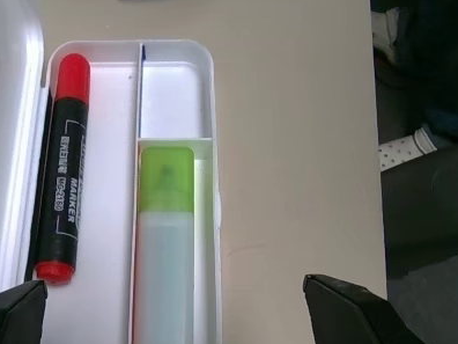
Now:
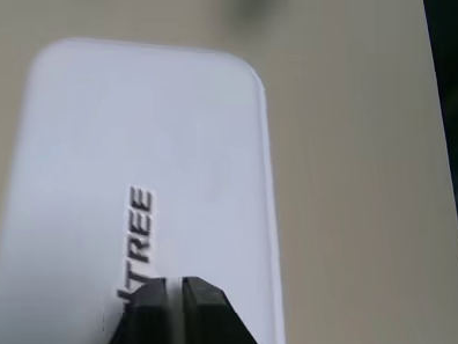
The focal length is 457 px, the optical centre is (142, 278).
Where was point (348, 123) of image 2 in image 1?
[297, 68]
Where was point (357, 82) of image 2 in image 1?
[307, 32]
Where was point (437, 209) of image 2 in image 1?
[368, 132]
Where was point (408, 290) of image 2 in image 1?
[338, 196]
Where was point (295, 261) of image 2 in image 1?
[249, 180]
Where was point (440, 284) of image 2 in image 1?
[364, 190]
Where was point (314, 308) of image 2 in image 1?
[262, 214]
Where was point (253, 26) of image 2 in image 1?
out of view
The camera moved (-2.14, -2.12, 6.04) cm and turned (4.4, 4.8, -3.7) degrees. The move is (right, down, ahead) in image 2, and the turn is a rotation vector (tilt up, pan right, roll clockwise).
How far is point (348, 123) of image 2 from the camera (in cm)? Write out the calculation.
Match in image 1: (297, 68)
Lens distortion: small
With the camera's turn undone = (297, 68) rotated by (-4.4, -4.8, 3.7) degrees = (263, 122)
Disparity in x = 263 - 348 = -85 px
Pixels from centre = 263 - 142 = 121 px
Depth = (focal length * move right - pixels from centre * move ahead) / disparity = (457 * (-2.14) - 121 * 6.04) / (-85) = (-977.98 - 730.84) / (-85) = -1708.82 / (-85) = 20.1 cm
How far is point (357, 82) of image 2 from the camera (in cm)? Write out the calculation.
Match in image 1: (307, 32)
Lens distortion: small
With the camera's turn undone = (307, 32) rotated by (-4.4, -4.8, 3.7) degrees = (273, 90)
Disparity in x = 273 - 357 = -84 px
Pixels from centre = 273 - 142 = 131 px
Depth = (focal length * move right - pixels from centre * move ahead) / disparity = (457 * (-2.14) - 131 * 6.04) / (-84) = (-977.98 - 791.24) / (-84) = -1769.22 / (-84) = 21.1 cm
